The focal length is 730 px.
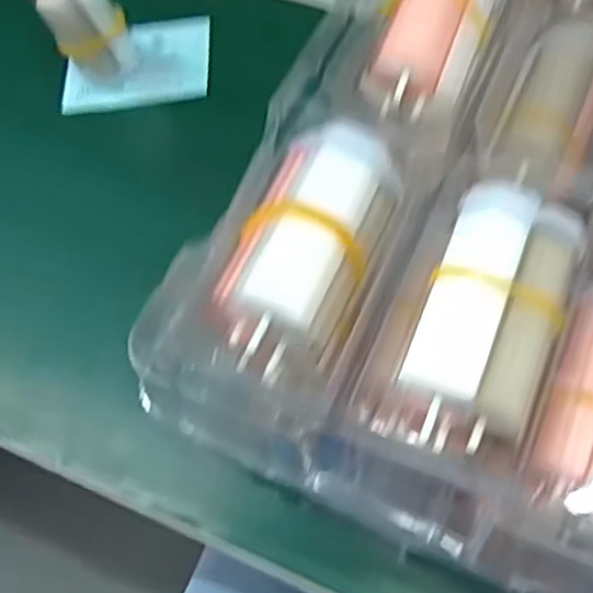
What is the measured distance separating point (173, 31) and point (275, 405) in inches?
12.13

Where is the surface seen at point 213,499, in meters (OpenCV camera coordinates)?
(-0.035, 0.087, 0.335)

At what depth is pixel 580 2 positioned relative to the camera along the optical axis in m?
0.29

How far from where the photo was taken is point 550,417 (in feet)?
0.68

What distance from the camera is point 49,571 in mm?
1160

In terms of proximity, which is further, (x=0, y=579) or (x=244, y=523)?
(x=0, y=579)

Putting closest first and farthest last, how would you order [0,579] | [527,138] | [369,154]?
[369,154], [527,138], [0,579]

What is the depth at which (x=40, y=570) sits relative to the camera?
115.8cm

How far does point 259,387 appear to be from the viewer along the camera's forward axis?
21.3cm

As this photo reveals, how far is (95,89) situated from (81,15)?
52 millimetres

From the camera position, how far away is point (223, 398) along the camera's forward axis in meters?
0.21

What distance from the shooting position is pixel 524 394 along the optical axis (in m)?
0.18

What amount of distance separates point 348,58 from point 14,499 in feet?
3.38

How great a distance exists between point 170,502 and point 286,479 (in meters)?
0.12

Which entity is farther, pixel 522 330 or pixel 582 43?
pixel 582 43

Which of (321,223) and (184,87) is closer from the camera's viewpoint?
(321,223)

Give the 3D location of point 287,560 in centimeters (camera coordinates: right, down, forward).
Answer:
(-0.2, 11.8, 34.4)

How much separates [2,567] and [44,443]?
915 millimetres

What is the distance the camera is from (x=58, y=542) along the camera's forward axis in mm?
1155

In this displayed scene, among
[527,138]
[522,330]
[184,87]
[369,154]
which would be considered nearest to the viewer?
[522,330]

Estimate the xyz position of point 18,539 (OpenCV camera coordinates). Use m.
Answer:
(-0.389, 0.342, 1.139)

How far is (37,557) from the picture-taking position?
1.15 m

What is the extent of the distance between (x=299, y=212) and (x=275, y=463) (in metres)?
0.07
